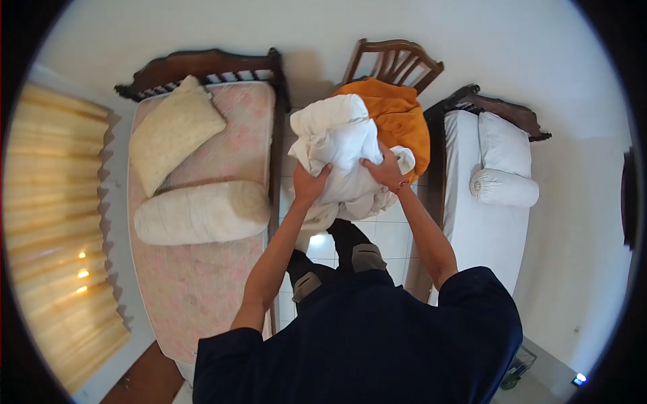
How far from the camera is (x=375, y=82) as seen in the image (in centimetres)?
83.4

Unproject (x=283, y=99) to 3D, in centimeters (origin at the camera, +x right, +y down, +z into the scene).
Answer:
(-20.5, -55.5, 104.5)

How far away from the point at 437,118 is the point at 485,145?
35.8 centimetres

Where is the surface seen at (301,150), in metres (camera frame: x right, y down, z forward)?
(-0.049, -0.126, 0.516)

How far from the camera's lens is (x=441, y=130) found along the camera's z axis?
1.10 m

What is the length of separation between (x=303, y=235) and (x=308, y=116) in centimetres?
110.4

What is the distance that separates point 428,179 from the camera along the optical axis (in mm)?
1253

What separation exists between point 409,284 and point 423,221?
1.36 metres

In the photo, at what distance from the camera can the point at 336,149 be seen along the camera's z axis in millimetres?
516

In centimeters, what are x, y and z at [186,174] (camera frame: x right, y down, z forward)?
(-71.5, -13.4, 93.4)

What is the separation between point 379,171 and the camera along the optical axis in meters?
0.53

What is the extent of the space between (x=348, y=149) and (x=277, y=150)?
649 millimetres

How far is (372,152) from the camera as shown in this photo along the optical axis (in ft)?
1.69

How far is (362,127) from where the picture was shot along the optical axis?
0.51 m

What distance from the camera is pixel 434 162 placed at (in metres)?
1.19

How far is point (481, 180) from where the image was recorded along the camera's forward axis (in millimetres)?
879

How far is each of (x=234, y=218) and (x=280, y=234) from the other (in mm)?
471

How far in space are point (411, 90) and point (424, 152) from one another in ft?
1.06
